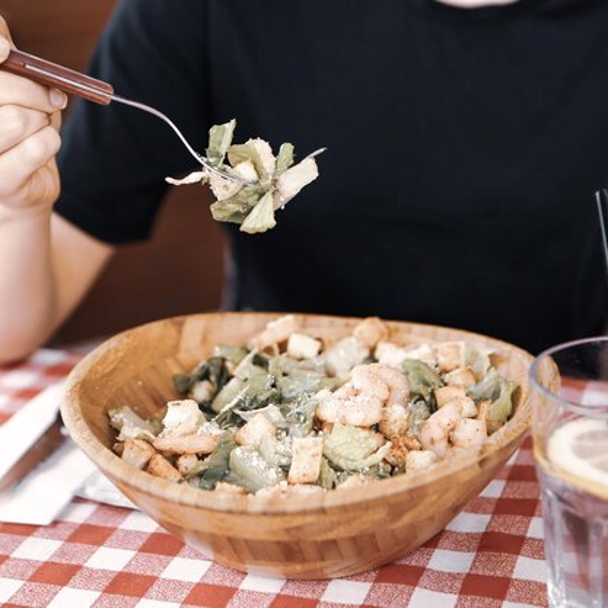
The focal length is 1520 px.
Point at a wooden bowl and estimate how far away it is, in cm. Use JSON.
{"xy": [280, 519], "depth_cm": 67.5}
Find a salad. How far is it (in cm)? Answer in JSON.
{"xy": [318, 411], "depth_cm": 77.3}
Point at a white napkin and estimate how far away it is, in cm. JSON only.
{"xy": [0, 461], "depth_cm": 86.8}
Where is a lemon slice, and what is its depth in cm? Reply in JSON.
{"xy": [605, 464], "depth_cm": 66.1}
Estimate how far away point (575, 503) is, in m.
0.676
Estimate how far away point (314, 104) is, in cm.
114.5
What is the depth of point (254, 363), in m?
0.866
